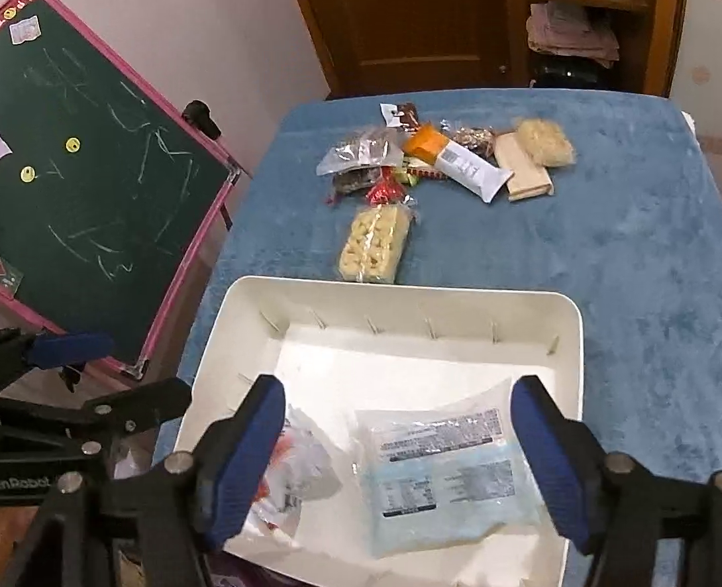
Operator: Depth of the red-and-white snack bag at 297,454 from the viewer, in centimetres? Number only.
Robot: 32
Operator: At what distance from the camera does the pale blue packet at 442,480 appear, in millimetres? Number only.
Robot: 294
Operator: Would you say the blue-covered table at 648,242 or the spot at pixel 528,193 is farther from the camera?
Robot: spot at pixel 528,193
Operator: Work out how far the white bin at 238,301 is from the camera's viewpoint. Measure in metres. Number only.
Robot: 0.39
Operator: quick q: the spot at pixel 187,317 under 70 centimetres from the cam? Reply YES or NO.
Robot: NO
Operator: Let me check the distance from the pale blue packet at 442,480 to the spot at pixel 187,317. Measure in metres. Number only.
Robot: 1.08
